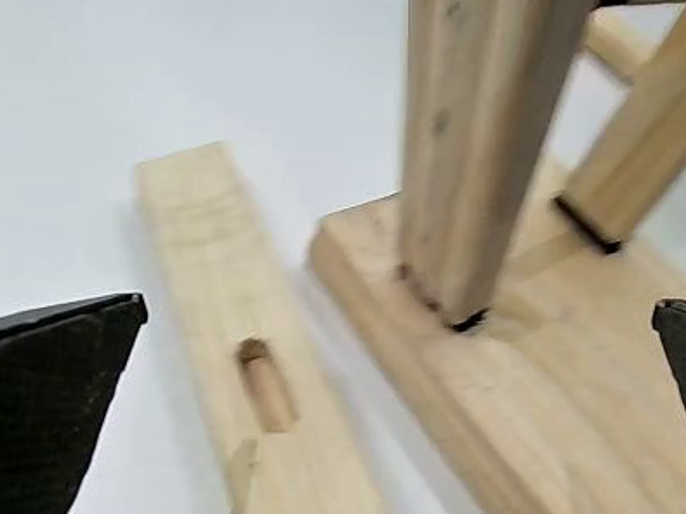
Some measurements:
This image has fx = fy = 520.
Is the spot at pixel [516, 129] further back in the scene than the slotted wooden leg seen at [247, 433]? Return a boolean.
False
How far back from the lens is the spot at pixel [337, 240]? Use mm.
193 mm.
Is the spot at pixel [261, 497] less than 100 mm away from where the picture was taken? Return a boolean.
False
Camera-to-spot at pixel [214, 297] range? Use mm.
175 mm.
